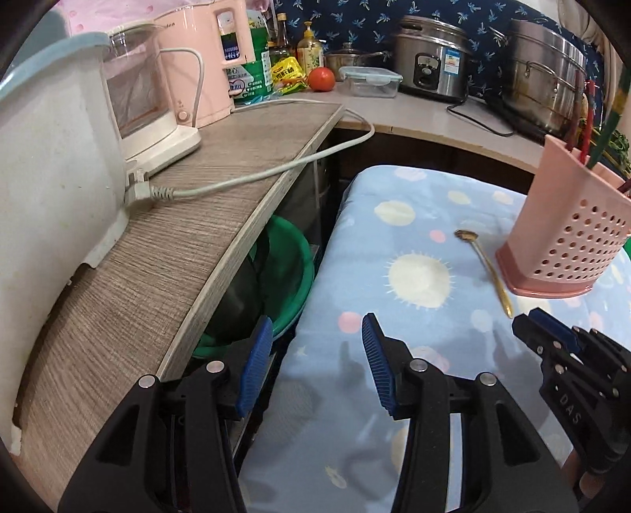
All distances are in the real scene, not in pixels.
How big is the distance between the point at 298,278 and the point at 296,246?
0.07 m

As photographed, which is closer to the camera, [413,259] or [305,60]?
[413,259]

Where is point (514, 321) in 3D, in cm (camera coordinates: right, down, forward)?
(15.2, 5.0, 13.4)

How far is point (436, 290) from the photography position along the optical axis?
19.6 cm

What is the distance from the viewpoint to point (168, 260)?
5.83 inches

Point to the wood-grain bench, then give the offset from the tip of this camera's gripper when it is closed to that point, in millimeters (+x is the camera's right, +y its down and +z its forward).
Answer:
(158, 256), offset (-116, -35, 21)

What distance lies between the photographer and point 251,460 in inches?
4.67

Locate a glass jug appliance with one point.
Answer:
[146, 90]

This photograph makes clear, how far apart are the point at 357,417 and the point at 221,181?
8.91 inches

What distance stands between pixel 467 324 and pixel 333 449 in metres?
0.14

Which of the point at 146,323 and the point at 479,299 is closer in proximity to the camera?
the point at 146,323

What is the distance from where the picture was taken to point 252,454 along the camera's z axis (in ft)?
0.40

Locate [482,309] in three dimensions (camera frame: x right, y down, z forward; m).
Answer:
(0.149, 0.048, 0.177)

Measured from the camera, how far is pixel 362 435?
0.415 feet

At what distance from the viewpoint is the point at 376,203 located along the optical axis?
282 mm

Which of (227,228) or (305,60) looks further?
(305,60)

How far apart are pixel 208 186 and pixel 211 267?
8.5cm

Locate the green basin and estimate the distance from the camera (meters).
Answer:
(292, 276), 0.481 meters

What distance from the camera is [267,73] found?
441 mm

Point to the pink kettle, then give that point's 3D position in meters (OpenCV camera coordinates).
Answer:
(182,79), at (-0.216, -0.286, 0.269)

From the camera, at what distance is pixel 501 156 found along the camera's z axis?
32.0 centimetres
